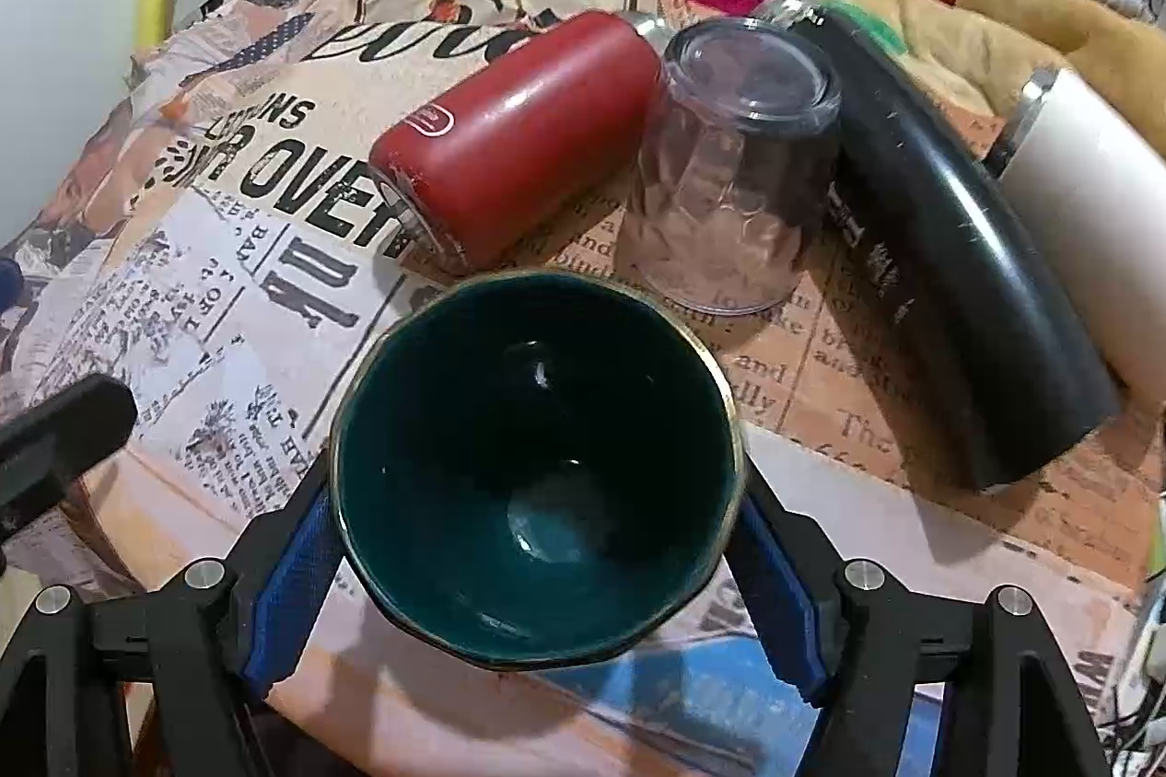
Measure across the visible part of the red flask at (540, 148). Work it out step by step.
True size ≈ 5.6 cm
Edges: (481, 70), (575, 195)
Size in the image = √((575 - 481)² + (195 - 70)²) = 156 px
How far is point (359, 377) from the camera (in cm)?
10.5
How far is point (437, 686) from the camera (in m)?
0.15
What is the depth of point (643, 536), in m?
0.13
